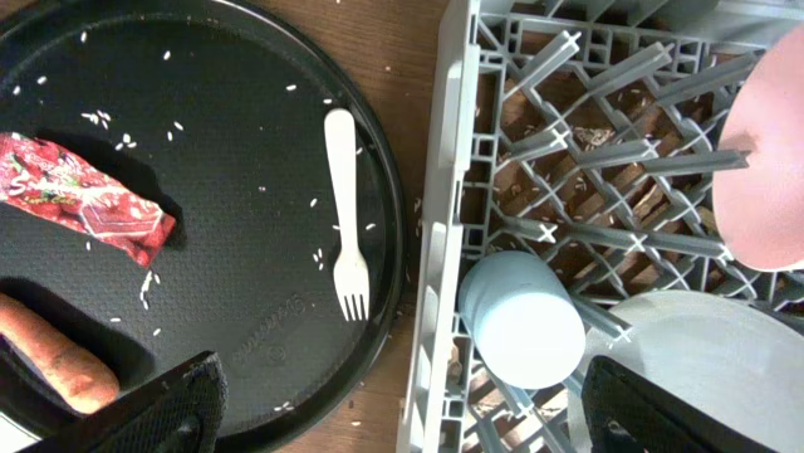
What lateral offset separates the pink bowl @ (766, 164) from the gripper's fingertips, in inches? right by 8.0 inches
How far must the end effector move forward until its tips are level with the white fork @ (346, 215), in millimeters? 210 millimeters
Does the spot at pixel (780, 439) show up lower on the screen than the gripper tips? yes
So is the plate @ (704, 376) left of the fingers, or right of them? right
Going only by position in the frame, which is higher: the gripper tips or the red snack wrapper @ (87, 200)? the red snack wrapper @ (87, 200)
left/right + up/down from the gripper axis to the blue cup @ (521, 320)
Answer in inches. right by 2.6 inches and down by 2.6 inches
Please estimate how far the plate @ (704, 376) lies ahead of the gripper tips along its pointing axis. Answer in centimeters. 11.7 centimeters
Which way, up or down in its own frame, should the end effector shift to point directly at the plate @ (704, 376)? down
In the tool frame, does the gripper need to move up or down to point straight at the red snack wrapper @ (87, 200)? down
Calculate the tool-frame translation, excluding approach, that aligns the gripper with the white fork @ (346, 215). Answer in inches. left by 1.6 inches and down by 2.0 inches
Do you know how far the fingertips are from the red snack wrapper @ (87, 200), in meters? 0.312 meters
